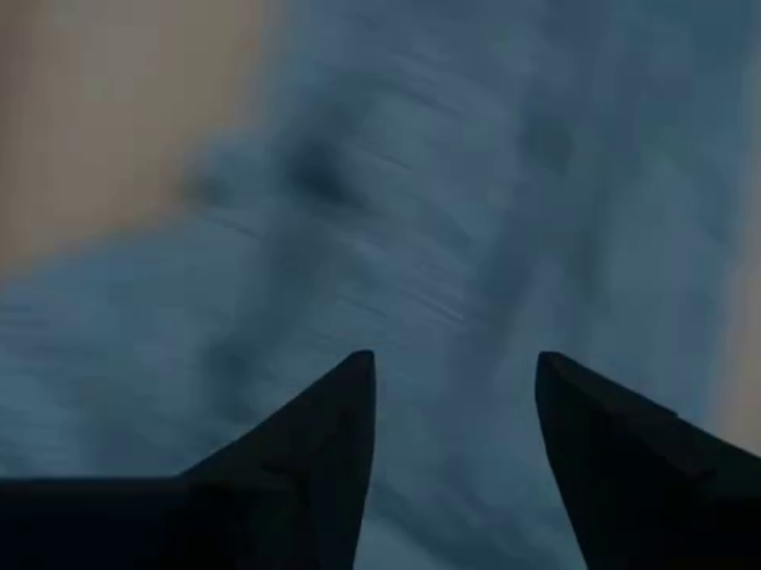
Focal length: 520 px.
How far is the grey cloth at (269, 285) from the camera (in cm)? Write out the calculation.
True size ≈ 22.5 cm
Endpoints: (5, 285), (723, 285)
Apparent size = 723 - 5 = 718 px
Distance = focal length × true size / apparent size = 520 × 22.5 / 718 = 16.3 cm
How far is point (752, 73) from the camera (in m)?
0.16
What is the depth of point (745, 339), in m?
0.17
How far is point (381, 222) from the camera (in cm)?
15.9
